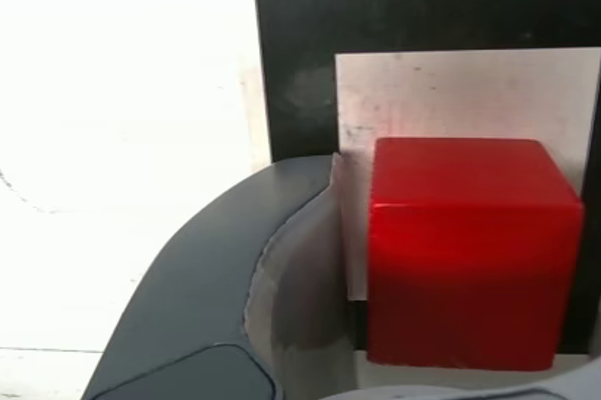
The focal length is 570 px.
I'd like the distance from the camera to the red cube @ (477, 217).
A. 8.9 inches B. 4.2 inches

B. 4.2 inches

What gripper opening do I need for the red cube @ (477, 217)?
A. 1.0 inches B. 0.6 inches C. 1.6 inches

C. 1.6 inches

